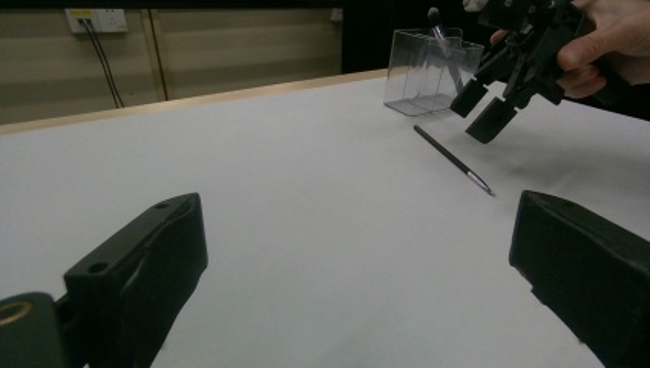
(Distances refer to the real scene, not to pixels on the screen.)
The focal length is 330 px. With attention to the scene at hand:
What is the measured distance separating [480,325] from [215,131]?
311 millimetres

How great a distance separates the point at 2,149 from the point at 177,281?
1.176 feet

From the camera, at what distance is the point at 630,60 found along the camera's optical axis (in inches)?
11.17

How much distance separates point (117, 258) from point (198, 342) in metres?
0.13

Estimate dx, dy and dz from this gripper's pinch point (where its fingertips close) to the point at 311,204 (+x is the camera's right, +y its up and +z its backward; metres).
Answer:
(-0.021, -0.009, -0.160)

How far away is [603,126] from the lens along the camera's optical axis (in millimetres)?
468

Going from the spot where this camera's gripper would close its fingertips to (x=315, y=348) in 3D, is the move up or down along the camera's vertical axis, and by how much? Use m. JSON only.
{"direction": "down", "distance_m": 0.078}

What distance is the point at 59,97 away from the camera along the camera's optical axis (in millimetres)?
1180

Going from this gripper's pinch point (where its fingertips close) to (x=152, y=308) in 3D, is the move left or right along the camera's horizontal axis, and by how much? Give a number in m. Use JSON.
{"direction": "left", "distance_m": 0.045}

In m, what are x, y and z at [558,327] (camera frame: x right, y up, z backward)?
(0.136, -0.083, -0.193)

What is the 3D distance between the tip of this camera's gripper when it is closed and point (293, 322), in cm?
10.2

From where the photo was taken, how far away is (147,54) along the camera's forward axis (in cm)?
131.1

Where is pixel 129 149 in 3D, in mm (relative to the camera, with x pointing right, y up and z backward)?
(-193, 34, -325)

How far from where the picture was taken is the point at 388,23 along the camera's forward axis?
1.20 meters

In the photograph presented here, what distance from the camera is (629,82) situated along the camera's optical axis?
11.61 inches

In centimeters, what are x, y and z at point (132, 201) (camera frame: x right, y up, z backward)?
(-15.2, -1.3, -26.0)

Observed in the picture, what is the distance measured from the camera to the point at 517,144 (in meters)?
0.40

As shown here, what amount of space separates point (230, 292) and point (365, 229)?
0.352 ft

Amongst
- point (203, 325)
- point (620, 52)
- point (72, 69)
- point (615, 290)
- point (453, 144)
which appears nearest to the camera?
point (615, 290)

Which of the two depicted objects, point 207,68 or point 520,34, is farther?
point 207,68

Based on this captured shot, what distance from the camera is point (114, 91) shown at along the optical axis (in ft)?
4.21

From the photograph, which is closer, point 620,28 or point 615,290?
point 615,290

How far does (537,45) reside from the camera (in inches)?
10.66

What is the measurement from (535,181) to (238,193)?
287 mm

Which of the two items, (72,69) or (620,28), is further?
(72,69)

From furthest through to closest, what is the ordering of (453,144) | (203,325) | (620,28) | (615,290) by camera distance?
(453,144) > (620,28) > (203,325) > (615,290)

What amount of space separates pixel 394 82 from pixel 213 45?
1.26m
